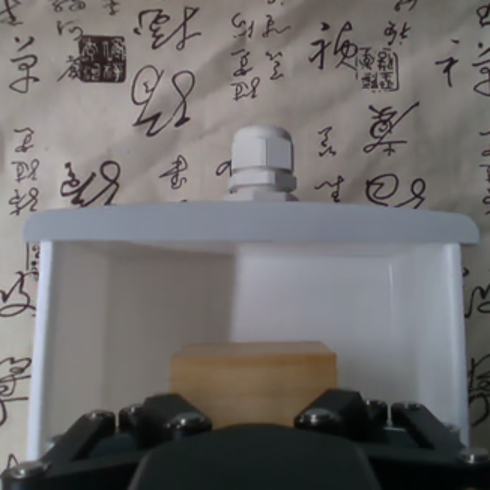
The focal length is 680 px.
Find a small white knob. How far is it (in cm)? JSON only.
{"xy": [262, 154], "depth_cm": 26.8}
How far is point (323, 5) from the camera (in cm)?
42.8
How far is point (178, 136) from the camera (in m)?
0.435
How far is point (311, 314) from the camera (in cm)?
31.4
